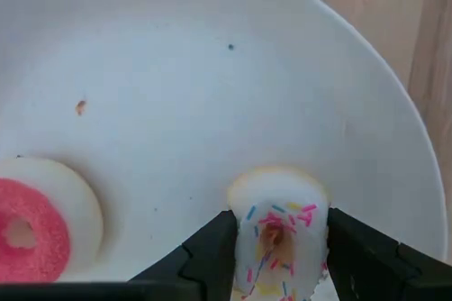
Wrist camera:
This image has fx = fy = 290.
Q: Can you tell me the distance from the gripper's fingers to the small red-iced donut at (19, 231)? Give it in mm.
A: 94
